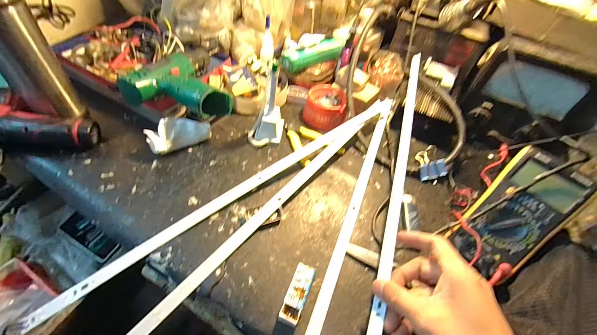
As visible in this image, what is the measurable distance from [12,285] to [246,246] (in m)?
0.345

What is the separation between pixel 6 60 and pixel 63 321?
35.4cm

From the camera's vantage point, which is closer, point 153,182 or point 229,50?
point 153,182

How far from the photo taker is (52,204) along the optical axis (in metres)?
0.463

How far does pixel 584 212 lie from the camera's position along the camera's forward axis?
14.00 inches

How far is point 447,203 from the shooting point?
1.400ft

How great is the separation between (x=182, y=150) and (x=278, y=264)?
0.784 feet

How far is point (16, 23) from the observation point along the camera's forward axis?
0.340 meters

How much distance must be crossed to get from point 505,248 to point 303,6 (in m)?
0.587

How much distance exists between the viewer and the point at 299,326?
0.934ft

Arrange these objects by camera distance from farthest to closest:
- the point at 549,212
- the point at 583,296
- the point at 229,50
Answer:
the point at 229,50, the point at 549,212, the point at 583,296

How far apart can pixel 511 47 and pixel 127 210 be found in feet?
2.099

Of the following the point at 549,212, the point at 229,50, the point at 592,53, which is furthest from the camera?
the point at 229,50

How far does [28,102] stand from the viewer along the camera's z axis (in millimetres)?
397

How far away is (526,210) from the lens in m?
0.327

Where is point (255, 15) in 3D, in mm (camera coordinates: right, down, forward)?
(-89, -311, 540)

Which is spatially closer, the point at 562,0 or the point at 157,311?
the point at 157,311

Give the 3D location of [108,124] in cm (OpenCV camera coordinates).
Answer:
(-35.6, -8.2, 49.8)

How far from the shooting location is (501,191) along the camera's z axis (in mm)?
345

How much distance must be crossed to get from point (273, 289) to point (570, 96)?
54.8cm

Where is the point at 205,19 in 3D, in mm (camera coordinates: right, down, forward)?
(-181, -290, 516)

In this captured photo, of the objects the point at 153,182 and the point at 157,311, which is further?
the point at 153,182

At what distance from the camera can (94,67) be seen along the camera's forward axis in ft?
1.583
